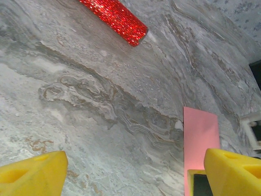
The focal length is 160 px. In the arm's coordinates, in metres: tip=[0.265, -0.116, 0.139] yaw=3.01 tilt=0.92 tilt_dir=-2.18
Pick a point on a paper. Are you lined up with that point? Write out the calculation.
Paper: at (200, 139)
Spot straight below the gripper: (81, 155)
Offset right in the image ≈ 0.219 m
Offset up in the image ≈ 0.030 m
Image right, in the arm's axes = (cos(yaw), sin(yaw)) = (cos(3.01), sin(3.01)) = (-0.991, 0.131)
Image up, in the arm's axes = (-sin(yaw), cos(yaw)) = (-0.131, -0.991)
Move = offset right * image right + offset up * image up = 0.219 * (-0.991, 0.131) + 0.030 * (-0.131, -0.991) = (-0.221, -0.001) m
Target = tip + move = (0.265, -0.116) + (-0.221, -0.001) = (0.044, -0.117) m
Distance to move = sqrt((-0.221)^2 + (-0.001)^2) = 0.221 m
Lined up (within 0.02 m)? 0.221 >= 0.02, so no
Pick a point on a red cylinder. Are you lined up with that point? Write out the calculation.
Red cylinder: at (116, 18)
Spot straight below the gripper: (81, 155)
Offset right in the image ≈ 0.022 m
Offset up in the image ≈ 0.195 m
Image right, in the arm's axes = (cos(yaw), sin(yaw)) = (cos(3.01), sin(3.01)) = (-0.991, 0.131)
Image up, in the arm's axes = (-sin(yaw), cos(yaw)) = (-0.131, -0.991)
Move = offset right * image right + offset up * image up = 0.022 * (-0.991, 0.131) + 0.195 * (-0.131, -0.991) = (-0.047, -0.190) m
Target = tip + move = (0.265, -0.116) + (-0.047, -0.190) = (0.218, -0.306) m
Distance to move = sqrt((-0.047)^2 + (-0.190)^2) = 0.196 m
Lined up (within 0.02 m)? 0.196 >= 0.02, so no
